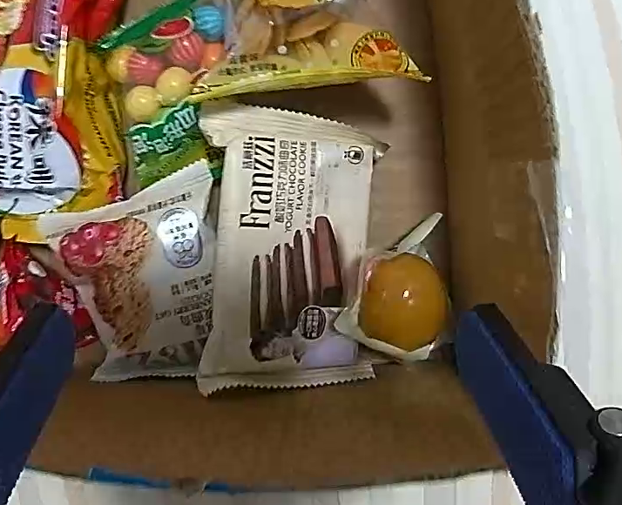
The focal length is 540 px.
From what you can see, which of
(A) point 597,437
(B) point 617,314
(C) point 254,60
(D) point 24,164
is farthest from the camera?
(B) point 617,314

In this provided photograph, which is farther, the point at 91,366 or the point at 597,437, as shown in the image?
the point at 91,366

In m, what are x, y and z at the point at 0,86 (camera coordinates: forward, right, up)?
(0.211, -0.144, 0.073)

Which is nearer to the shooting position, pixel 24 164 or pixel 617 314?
pixel 24 164

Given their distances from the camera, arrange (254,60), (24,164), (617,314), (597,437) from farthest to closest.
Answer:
(617,314), (24,164), (254,60), (597,437)

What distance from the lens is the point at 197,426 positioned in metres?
0.19

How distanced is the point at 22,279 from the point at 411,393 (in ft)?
0.58

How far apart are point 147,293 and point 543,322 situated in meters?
0.15

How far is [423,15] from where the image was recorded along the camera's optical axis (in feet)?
0.76

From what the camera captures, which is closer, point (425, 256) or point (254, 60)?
point (254, 60)

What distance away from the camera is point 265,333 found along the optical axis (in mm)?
211

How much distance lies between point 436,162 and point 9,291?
0.685ft

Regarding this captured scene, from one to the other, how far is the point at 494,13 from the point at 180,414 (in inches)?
7.20

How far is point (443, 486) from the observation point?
26.3cm

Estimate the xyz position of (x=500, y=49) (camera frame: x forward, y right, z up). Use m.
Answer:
(0.155, 0.061, 0.062)

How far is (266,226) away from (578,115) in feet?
0.55

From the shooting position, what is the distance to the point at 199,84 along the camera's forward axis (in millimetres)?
195

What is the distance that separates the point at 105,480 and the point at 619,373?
250 millimetres

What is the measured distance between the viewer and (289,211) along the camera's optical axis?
0.21 m

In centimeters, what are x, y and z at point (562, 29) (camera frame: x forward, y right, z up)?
(23.8, 13.2, 10.9)

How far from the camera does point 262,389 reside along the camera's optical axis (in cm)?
22.5

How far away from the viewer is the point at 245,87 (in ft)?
0.62

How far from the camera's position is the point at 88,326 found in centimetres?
24.4
